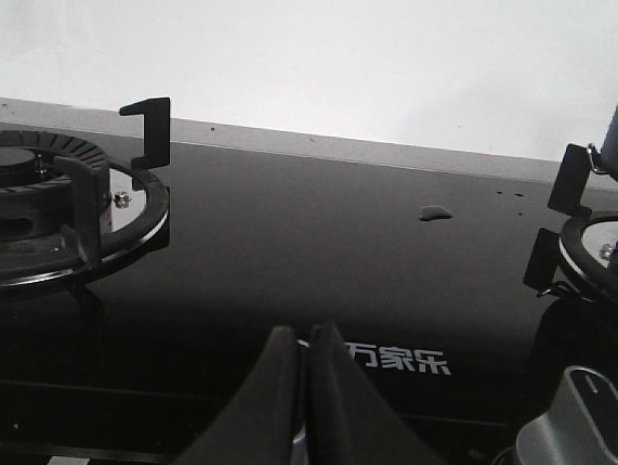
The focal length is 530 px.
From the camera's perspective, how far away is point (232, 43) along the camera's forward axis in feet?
1.700

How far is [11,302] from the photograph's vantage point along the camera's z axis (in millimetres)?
251

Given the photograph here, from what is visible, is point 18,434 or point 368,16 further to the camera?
point 368,16

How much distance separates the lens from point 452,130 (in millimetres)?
562

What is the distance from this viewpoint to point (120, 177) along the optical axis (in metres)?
0.376

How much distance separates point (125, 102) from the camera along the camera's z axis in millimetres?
543

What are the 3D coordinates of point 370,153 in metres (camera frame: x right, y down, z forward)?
(0.061, -0.078, 0.526)

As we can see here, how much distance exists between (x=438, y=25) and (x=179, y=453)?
0.460 m

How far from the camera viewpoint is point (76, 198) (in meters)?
0.255

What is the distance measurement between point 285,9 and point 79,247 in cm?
33.8

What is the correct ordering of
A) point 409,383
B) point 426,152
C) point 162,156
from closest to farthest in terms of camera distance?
1. point 409,383
2. point 162,156
3. point 426,152

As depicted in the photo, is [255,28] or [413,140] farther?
[413,140]

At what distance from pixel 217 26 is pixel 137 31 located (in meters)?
0.076

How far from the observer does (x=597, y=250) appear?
0.343m

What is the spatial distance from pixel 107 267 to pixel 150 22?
316mm

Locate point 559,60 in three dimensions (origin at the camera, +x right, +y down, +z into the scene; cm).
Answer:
(24.8, -17.1, 53.0)

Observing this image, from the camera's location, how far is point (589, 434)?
0.530ft
